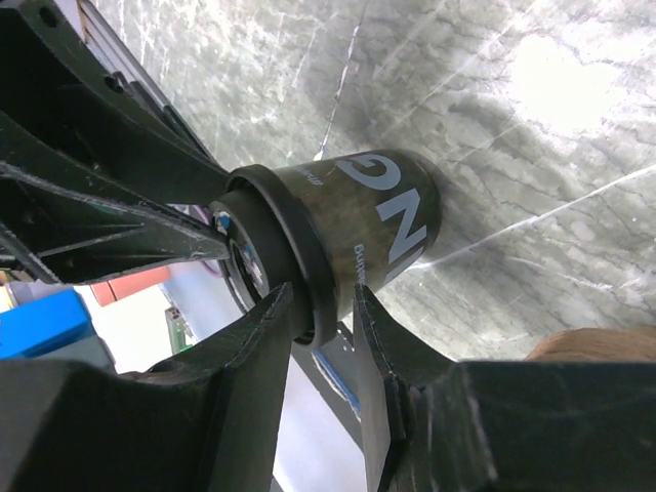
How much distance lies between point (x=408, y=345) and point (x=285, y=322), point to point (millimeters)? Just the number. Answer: 49
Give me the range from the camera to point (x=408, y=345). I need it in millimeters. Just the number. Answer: 88
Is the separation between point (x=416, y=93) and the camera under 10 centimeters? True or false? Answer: False.
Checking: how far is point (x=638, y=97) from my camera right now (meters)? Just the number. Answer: 0.137
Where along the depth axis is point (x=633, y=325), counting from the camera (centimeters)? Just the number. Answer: 16.5
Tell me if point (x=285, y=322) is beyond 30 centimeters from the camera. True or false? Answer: False.
